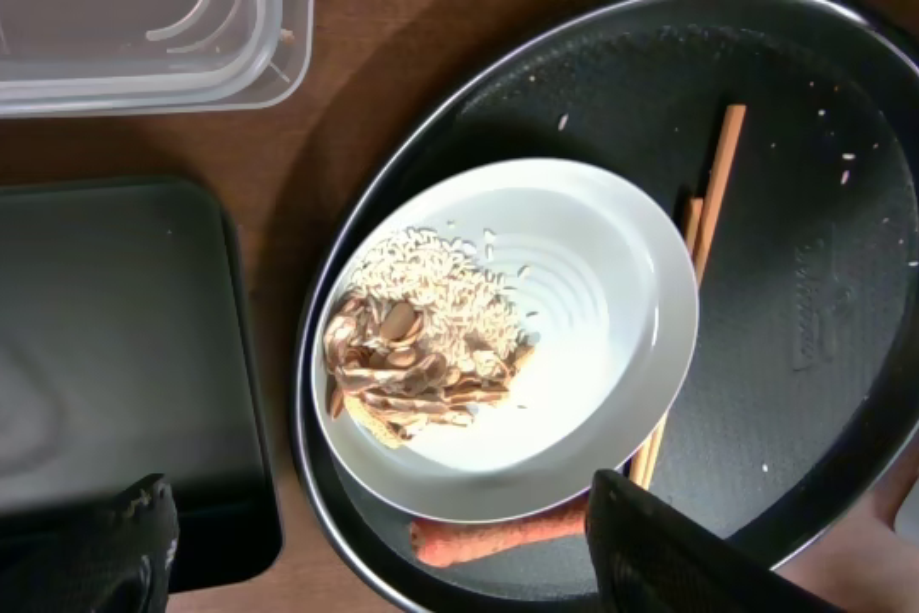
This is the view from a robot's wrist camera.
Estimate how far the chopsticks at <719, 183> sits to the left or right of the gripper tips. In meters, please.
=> 0.156 m right
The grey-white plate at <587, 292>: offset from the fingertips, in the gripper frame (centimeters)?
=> 9.7 cm right, 3.9 cm down, 17.3 cm forward
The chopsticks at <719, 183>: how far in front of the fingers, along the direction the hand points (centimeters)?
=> 18.7 cm
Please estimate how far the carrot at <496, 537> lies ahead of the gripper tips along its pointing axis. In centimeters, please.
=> 13.8 cm
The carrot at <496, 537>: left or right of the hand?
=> right
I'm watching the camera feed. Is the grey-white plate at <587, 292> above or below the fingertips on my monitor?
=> above
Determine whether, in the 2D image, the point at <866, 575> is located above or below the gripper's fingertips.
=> below
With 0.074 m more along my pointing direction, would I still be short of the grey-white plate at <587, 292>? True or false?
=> true
